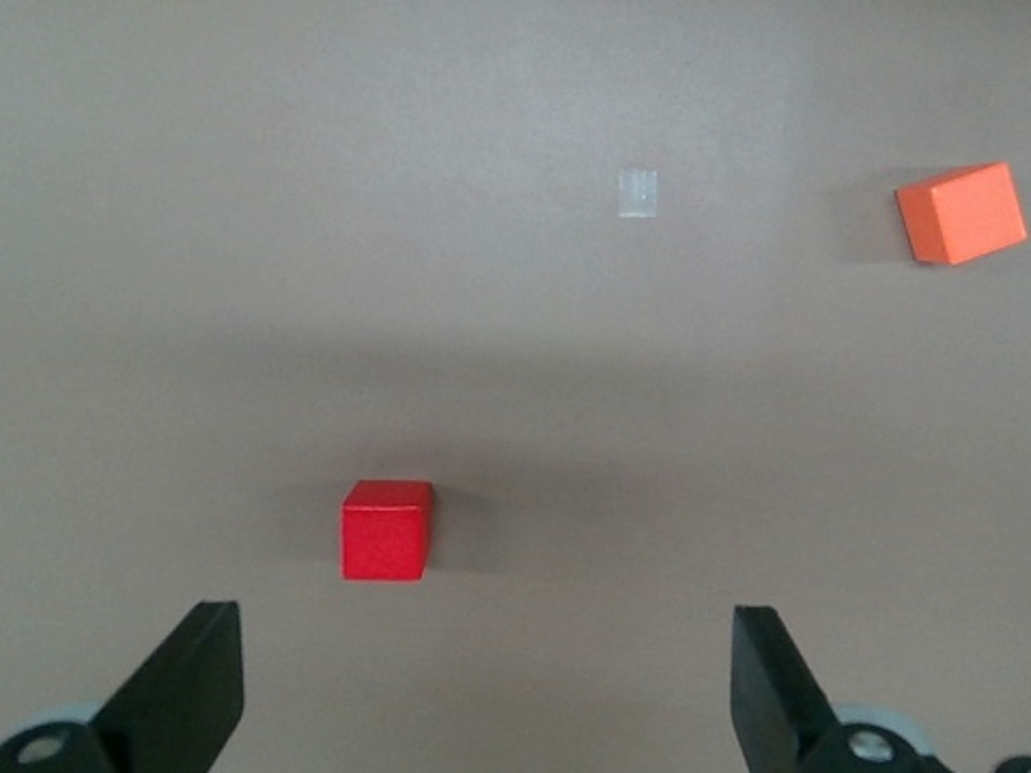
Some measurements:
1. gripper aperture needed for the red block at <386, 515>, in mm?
53mm, roughly.
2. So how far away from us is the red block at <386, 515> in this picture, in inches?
19.7in.
